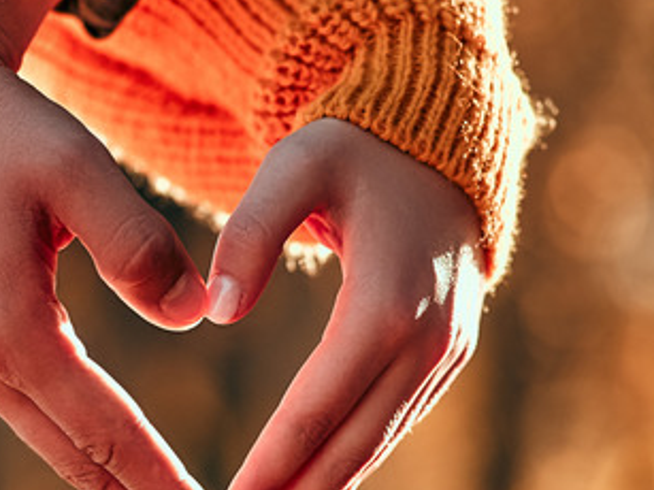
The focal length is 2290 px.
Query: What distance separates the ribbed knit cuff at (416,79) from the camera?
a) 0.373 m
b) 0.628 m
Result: b
